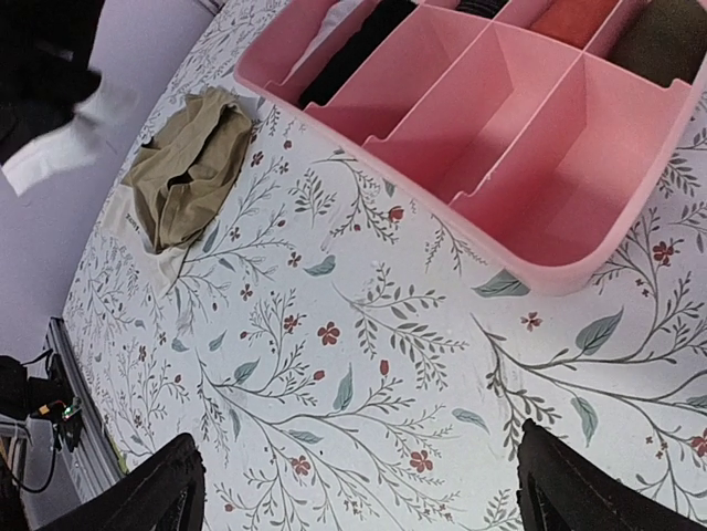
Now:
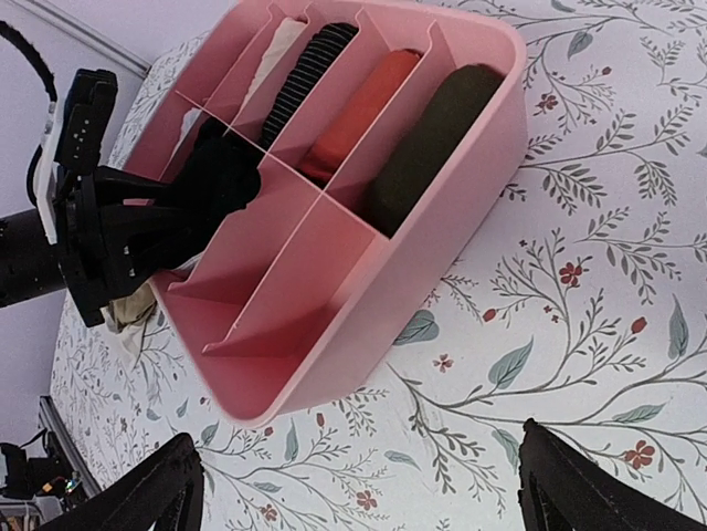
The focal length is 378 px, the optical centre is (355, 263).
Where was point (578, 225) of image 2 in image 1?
[673, 208]
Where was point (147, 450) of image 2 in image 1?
[165, 383]
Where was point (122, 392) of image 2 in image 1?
[146, 318]
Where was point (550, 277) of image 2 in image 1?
[644, 252]
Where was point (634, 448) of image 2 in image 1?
[701, 435]
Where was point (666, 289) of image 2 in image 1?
out of view
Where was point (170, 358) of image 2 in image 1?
[212, 287]
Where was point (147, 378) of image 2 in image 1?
[180, 306]
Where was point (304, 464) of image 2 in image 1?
[355, 414]
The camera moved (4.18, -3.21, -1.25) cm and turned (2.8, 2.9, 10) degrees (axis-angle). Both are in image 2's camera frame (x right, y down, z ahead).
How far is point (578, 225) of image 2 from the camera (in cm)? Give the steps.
Match in image 1: (673, 208)
Lens distortion: too large to triangulate
Depth by eye ≈ 18.4 cm
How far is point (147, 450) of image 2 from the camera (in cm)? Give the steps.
Match in image 1: (165, 383)
Lens distortion: too large to triangulate
Depth by eye ≈ 33.0 cm
